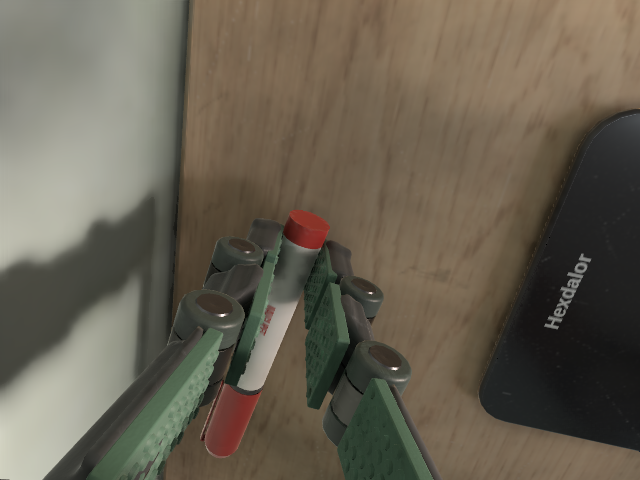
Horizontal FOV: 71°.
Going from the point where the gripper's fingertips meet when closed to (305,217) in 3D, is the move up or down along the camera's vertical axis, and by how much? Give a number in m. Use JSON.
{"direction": "up", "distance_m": 0.023}

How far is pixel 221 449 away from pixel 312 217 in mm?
127

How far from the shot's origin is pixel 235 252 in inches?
5.51

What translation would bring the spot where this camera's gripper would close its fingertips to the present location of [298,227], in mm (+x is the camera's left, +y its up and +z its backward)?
(-2, 19, -2)

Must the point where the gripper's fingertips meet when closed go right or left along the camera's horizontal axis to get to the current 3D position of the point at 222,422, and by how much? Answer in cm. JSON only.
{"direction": "left", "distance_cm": 3.6}

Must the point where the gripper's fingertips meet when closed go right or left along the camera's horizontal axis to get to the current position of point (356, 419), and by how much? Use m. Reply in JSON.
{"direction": "right", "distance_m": 0.019}

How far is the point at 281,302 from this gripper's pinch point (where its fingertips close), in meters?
0.020

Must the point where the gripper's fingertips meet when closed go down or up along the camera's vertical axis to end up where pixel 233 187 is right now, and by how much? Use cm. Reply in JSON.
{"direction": "up", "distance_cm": 4.1}

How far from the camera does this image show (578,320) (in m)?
0.217

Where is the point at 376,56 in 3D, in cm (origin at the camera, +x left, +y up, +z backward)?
(-2.5, 8.1, -19.7)

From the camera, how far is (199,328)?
0.329ft

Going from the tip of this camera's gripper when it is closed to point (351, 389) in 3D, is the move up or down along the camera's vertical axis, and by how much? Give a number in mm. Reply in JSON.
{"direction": "down", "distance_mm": 23}

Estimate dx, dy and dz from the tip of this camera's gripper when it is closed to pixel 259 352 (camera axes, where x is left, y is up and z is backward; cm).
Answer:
(1.6, -3.5, -2.6)

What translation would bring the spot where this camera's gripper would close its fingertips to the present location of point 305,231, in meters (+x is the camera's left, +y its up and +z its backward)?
(-0.005, 0.018, -0.002)

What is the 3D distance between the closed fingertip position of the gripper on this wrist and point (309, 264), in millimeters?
13

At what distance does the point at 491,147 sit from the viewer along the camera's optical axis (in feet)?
0.679

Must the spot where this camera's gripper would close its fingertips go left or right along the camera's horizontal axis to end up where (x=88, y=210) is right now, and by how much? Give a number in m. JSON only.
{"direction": "left", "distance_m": 0.071}

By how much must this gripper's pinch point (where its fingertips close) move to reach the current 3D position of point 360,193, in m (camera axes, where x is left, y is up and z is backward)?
(-0.030, 0.037, -0.053)
